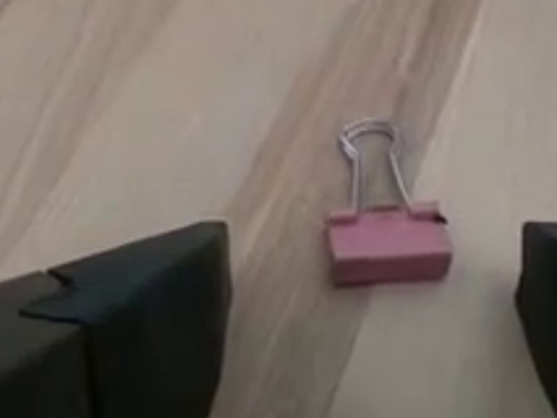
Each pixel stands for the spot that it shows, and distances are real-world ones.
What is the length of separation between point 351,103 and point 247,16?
1.7 centimetres

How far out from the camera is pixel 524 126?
9.8 centimetres

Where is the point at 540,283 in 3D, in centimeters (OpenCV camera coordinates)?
(2.5, 0.7, 8.3)

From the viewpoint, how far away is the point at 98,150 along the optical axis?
9.4cm

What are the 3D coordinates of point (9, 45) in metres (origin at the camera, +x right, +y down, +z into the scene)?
(-0.032, -0.019, 0.099)

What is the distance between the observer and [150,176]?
9.3cm

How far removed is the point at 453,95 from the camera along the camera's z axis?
0.325ft

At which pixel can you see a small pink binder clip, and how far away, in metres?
[383, 246], 0.087 metres

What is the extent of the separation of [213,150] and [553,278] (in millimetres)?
38

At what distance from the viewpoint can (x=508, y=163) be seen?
96 mm

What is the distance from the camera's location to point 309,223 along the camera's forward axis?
0.092 metres

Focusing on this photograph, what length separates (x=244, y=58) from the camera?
9.9 cm

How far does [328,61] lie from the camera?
0.100 meters

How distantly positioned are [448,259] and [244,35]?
0.119ft
